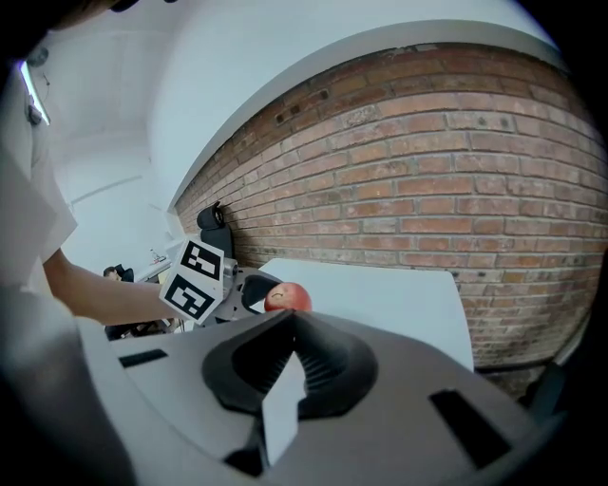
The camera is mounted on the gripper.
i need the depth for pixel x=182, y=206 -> about 55.9 inches
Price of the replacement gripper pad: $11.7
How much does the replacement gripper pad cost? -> $11.7
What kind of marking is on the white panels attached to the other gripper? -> They have black-and-white square marker patterns printed on them.
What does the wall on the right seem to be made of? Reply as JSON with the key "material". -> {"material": "brick"}
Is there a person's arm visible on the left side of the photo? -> Yes, a bare arm can be seen on the left.
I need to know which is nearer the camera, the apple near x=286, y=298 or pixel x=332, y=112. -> the apple near x=286, y=298
